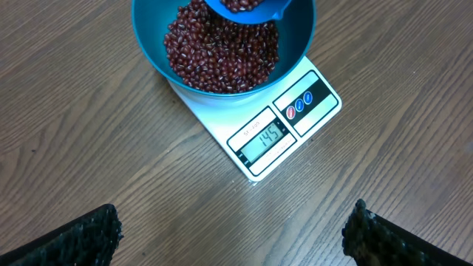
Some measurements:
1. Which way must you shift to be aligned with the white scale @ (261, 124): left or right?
right
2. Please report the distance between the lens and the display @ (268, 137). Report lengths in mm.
about 286mm
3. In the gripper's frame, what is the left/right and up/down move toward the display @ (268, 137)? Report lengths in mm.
right: 37mm and down: 57mm
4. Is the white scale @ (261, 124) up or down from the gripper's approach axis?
down
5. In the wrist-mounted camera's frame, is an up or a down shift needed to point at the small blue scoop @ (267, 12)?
up
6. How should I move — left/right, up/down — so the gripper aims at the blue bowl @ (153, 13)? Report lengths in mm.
left: 85mm and up: 75mm
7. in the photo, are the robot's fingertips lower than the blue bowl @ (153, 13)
yes
